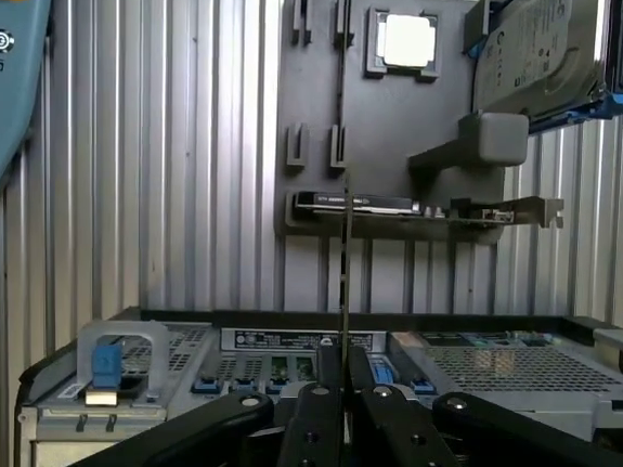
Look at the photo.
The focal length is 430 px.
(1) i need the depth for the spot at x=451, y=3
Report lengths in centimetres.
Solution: roughly 37.9 cm
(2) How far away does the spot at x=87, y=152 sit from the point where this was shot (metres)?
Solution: roughly 0.363 m
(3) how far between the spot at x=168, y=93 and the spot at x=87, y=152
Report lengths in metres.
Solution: roughly 0.086 m
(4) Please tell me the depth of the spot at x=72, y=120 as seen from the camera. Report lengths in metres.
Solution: roughly 0.362 m
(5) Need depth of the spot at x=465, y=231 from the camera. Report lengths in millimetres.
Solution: roughly 388 mm
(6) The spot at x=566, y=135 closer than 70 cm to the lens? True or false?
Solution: true
